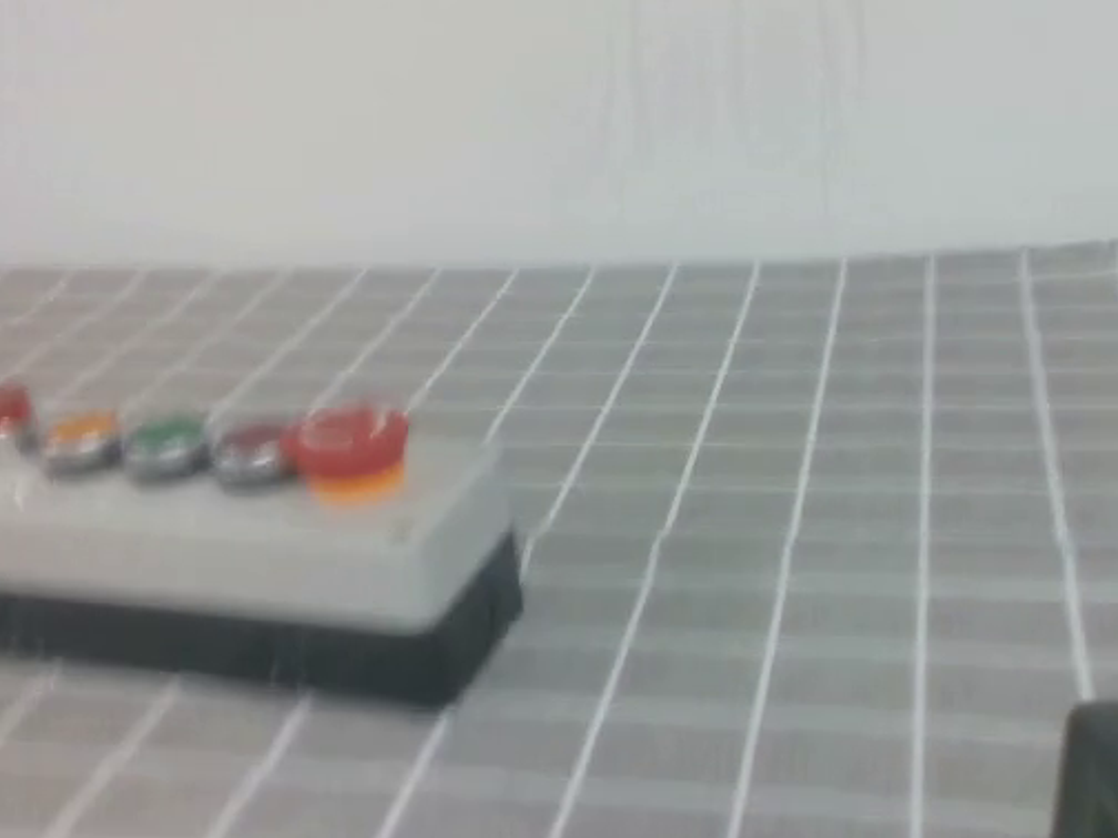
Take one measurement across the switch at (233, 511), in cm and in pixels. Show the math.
Physical size ≈ 8.4 cm
Opposite edges: (212, 673), (246, 415)
Size in pixels = √((246 - 212)² + (673 - 415)²) = 260 px
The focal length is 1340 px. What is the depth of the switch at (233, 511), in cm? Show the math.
Distance = focal length × physical size / size in pixels = 1340 × 8.4 / 260 = 43.3 cm
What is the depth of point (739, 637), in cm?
44.0
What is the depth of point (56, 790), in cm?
39.9
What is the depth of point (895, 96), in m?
0.69
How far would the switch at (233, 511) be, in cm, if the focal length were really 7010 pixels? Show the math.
Distance = focal length × physical size / size in pixels = 7010 × 8.4 / 260 = 226.5 cm
